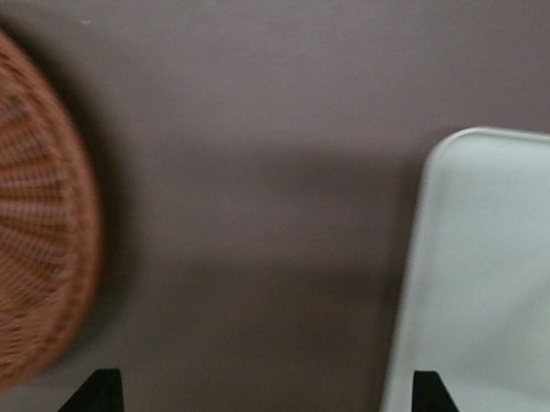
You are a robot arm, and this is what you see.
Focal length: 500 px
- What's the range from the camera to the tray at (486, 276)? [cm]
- 35.5 centimeters.
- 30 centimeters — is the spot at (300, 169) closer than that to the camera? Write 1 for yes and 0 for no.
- 0
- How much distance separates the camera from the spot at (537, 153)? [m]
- 0.331 meters.
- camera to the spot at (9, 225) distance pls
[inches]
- 14.9 inches.
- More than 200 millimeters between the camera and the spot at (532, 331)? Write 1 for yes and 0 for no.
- 1
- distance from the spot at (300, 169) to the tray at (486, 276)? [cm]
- 15.7 centimeters.
